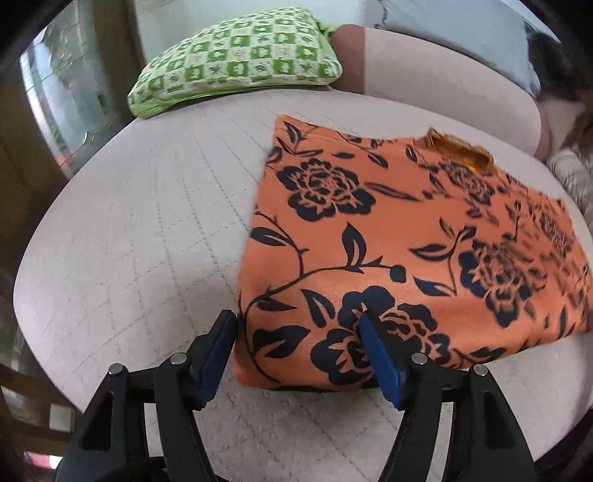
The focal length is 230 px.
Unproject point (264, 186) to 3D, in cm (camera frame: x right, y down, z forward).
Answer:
(-2.4, -5.4, 17.4)

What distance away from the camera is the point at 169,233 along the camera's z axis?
18.2cm

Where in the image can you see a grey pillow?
(463,29)

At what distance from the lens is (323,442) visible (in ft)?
0.308

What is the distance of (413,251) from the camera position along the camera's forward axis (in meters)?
0.139

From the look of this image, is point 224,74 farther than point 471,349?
Yes

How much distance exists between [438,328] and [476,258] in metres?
0.073

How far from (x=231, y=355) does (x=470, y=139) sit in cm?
55.7

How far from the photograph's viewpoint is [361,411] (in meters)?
0.104

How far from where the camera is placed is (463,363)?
9.6cm

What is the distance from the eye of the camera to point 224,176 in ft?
0.746

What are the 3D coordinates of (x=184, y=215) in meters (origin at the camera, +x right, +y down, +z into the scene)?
(-0.103, -0.037, 0.194)

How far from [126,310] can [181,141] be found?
0.277m

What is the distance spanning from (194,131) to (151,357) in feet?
1.125

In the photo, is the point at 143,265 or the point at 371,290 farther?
the point at 143,265

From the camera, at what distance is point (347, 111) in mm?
353

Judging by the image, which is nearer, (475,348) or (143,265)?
(475,348)

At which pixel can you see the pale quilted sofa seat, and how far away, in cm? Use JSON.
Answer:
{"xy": [148, 230], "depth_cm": 18.5}

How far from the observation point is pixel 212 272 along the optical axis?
15.8cm
